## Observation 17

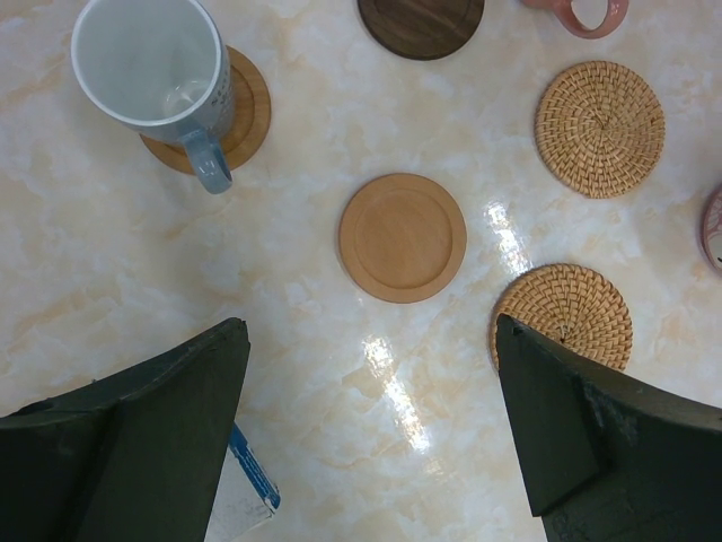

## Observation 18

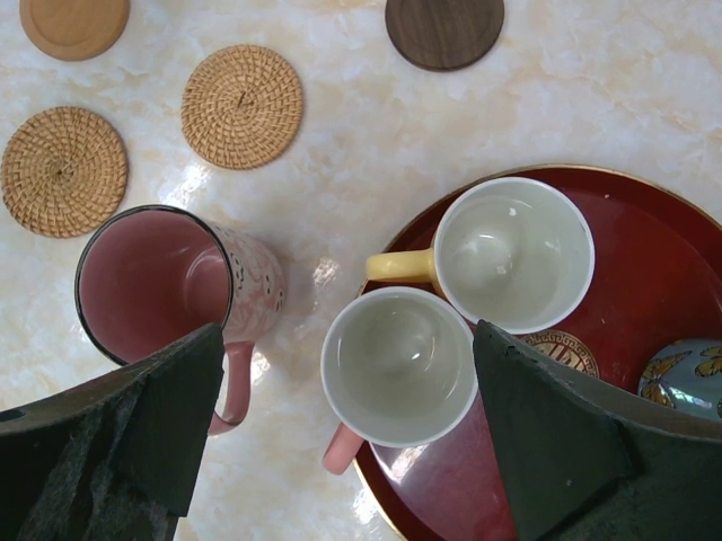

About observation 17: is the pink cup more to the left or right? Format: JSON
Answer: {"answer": "right"}
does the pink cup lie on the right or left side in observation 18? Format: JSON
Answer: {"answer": "left"}
